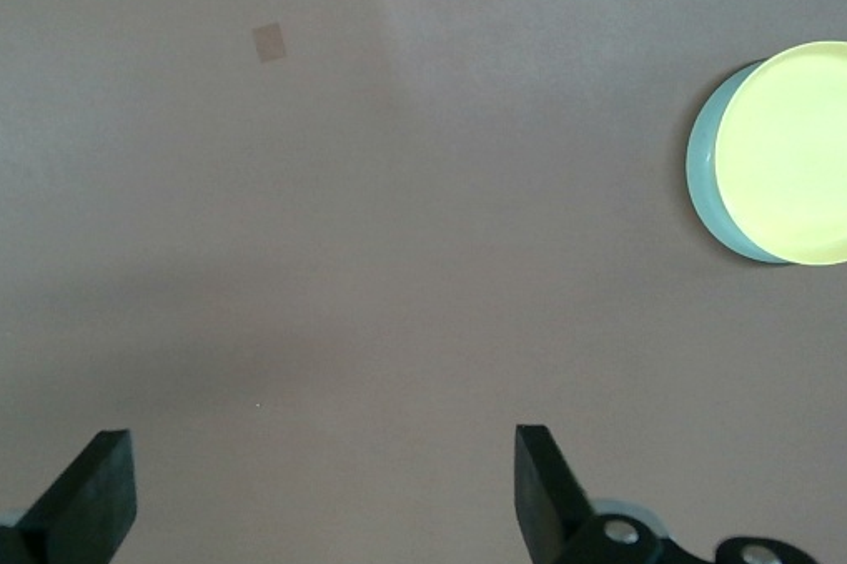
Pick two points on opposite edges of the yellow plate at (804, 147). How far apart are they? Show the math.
Physical size ~ 18.3 cm
Edge pixels: (804, 45), (804, 263)
Size in the image = 263 - 45 = 218 px
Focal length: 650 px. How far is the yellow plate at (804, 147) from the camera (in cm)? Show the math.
Distance = focal length * physical size / size in the image = 650 * 18.3 / 218 = 54.6 cm
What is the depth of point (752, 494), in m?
0.589
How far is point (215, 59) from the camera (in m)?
0.546
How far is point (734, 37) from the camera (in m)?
0.553
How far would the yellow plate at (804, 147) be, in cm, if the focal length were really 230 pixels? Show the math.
Distance = focal length * physical size / size in the image = 230 * 18.3 / 218 = 19.3 cm
